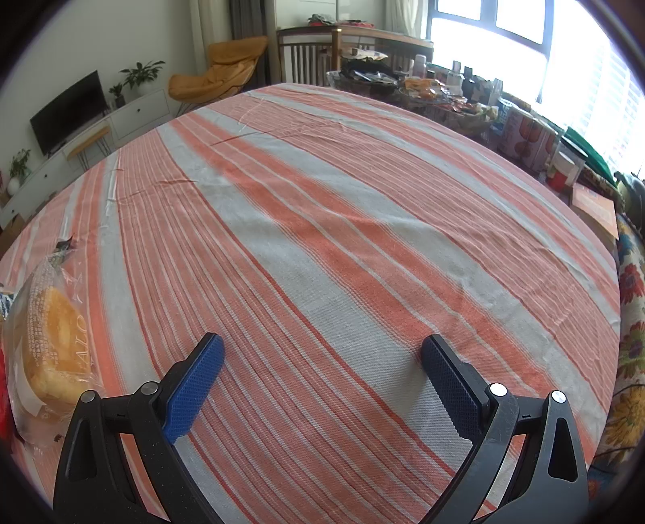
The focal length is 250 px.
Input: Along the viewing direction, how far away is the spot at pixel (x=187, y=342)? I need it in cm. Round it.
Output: About 11 centimetres from the camera.
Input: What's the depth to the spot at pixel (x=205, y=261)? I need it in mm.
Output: The camera is 146 millimetres from the spot at pixel (x=205, y=261).
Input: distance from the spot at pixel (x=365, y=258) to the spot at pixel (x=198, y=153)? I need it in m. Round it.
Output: 0.23 metres or so.
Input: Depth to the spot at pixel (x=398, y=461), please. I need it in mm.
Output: Roughly 79 millimetres from the viewpoint.
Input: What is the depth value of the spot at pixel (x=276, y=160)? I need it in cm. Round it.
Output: Looks like 22 centimetres.
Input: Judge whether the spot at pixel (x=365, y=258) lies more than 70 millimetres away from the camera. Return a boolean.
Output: true
